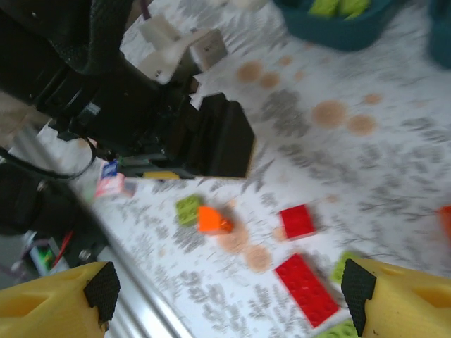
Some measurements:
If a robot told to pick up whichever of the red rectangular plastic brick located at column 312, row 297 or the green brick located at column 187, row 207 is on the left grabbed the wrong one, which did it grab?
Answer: The red rectangular plastic brick
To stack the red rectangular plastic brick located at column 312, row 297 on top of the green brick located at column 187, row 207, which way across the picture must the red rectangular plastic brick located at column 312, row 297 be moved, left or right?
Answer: Left
